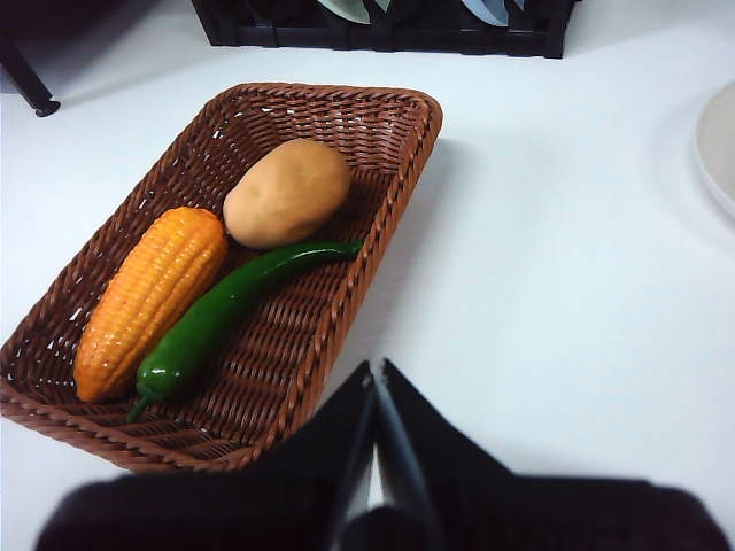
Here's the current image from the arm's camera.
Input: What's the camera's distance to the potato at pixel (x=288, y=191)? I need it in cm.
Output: 32.6cm
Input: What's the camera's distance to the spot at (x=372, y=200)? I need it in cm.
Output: 40.1cm
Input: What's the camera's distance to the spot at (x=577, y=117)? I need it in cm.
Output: 43.2cm
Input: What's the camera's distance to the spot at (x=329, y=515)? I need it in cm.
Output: 6.9cm
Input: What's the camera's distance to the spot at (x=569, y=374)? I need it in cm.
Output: 29.5cm
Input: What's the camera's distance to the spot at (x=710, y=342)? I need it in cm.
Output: 29.1cm
